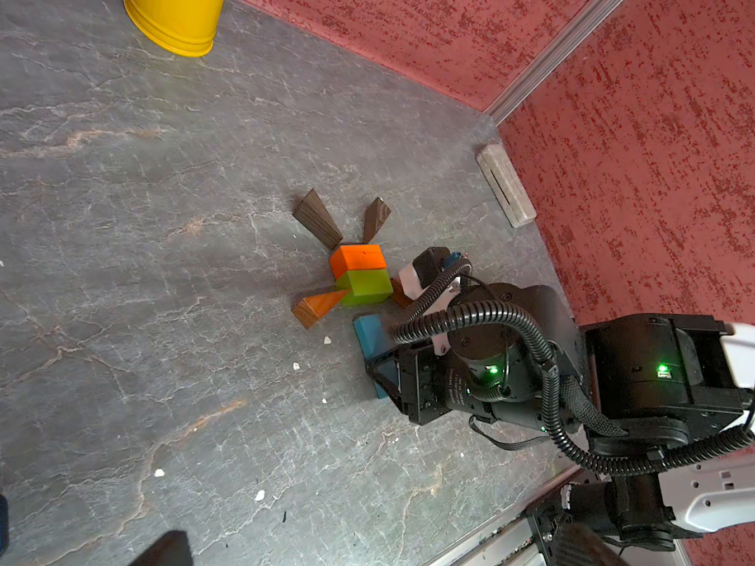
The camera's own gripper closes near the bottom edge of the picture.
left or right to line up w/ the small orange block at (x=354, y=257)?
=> Left
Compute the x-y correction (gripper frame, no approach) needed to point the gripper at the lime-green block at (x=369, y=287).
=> Left: 6 millimetres, then down: 65 millimetres
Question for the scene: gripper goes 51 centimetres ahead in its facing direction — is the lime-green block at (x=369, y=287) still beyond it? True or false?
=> False
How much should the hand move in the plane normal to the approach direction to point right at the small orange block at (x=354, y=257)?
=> Left: 23 millimetres, then down: 36 millimetres
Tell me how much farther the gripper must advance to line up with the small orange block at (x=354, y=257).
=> 365 millimetres
